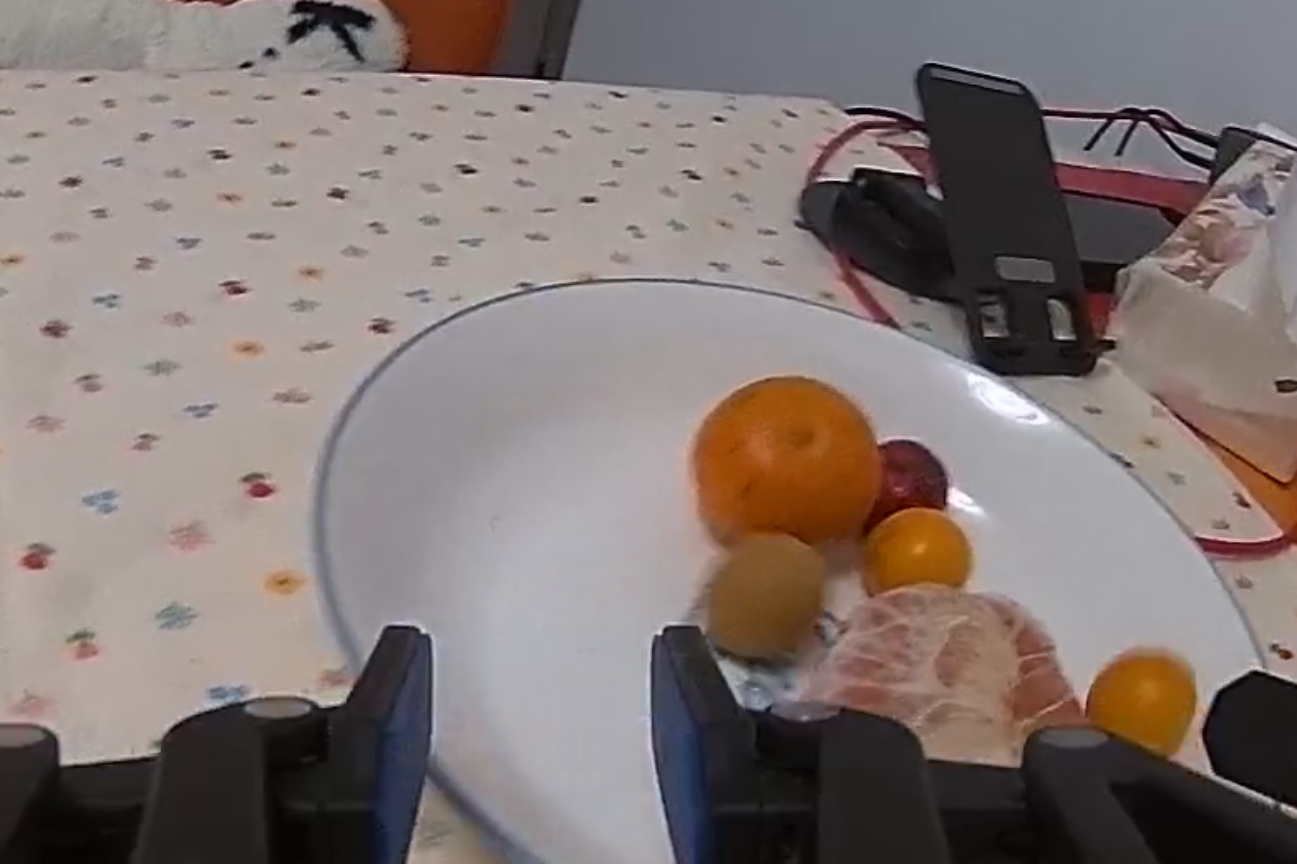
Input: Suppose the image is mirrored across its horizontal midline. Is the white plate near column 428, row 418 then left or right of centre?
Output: Left.
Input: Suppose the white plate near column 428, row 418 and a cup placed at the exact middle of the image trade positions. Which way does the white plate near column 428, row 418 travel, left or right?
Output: Right.
